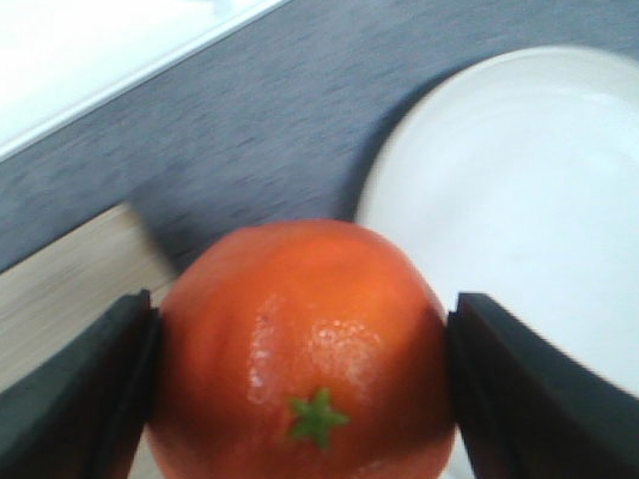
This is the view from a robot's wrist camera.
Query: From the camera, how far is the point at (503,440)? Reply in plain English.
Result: The point at (503,440) has a depth from the camera of 94 mm.
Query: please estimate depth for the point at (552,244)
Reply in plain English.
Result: In this image, the depth of the point at (552,244) is roughly 276 mm.
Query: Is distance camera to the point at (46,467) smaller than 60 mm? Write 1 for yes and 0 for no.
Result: 0
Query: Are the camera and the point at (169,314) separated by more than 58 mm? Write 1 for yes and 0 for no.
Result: 1
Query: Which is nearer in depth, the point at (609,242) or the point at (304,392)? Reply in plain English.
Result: Of the point at (609,242) and the point at (304,392), the camera is closer to the point at (304,392).
